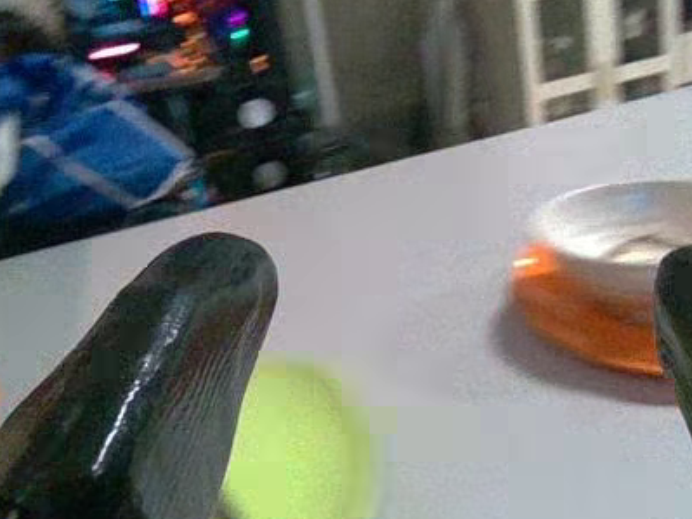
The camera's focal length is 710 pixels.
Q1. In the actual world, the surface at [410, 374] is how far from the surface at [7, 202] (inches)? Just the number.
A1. 26.9

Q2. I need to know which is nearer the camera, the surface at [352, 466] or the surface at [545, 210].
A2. surface at [352, 466]

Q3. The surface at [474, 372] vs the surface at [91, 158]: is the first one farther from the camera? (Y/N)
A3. N.

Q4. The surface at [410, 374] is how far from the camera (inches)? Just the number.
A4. 17.3

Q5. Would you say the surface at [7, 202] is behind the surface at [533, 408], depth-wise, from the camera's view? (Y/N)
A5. Y.

